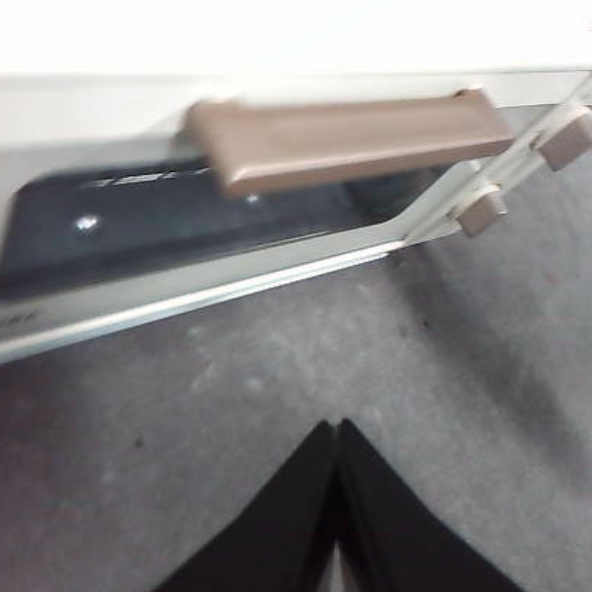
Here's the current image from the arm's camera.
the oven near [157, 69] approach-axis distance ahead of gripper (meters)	0.069
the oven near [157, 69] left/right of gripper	left
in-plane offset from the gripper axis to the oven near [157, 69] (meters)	left 0.047, then up 0.064
